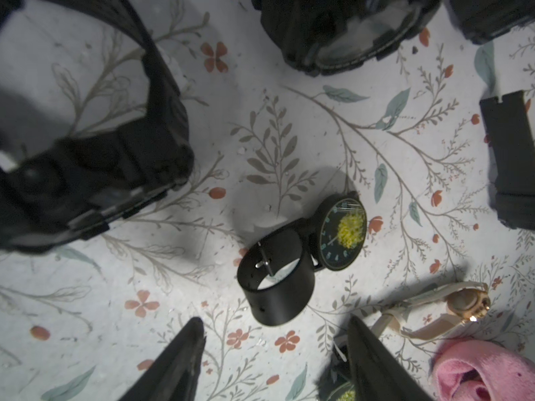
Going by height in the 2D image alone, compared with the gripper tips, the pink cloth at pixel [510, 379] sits lower.
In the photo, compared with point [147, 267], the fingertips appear lower.
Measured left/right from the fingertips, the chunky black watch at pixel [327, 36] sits 18 mm right.
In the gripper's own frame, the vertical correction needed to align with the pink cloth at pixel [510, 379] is 130 mm down.
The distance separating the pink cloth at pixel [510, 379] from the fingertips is 248 mm.
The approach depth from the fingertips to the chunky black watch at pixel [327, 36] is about 24 mm.
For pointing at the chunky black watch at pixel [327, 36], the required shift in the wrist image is up.
